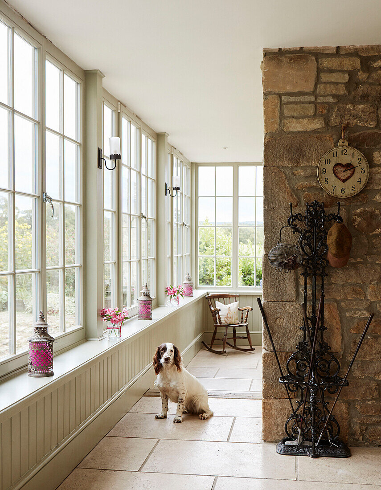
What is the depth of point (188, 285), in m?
6.97
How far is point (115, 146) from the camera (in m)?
4.02
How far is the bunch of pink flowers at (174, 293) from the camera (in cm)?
604.7
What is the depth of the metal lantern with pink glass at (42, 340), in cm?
269.9
